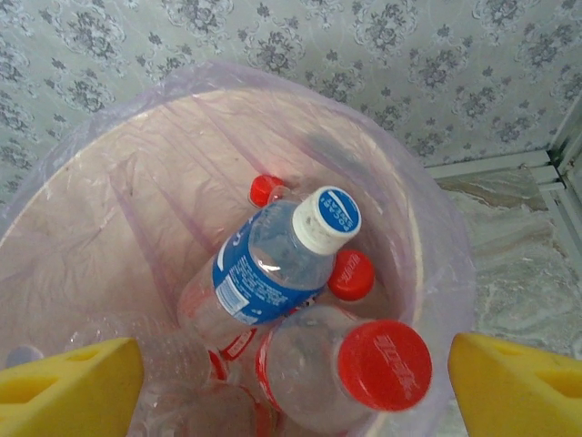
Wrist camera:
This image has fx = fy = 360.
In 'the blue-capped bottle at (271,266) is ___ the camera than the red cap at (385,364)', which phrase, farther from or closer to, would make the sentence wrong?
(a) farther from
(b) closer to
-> (b)
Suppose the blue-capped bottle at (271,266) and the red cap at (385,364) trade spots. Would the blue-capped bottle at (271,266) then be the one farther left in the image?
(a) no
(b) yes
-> (a)
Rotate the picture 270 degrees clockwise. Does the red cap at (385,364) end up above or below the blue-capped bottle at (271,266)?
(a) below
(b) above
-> (b)
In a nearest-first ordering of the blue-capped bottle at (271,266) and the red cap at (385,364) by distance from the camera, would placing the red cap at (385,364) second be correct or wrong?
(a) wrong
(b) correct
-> (a)
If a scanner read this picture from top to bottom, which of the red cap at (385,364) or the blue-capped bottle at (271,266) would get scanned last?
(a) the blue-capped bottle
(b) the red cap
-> (b)
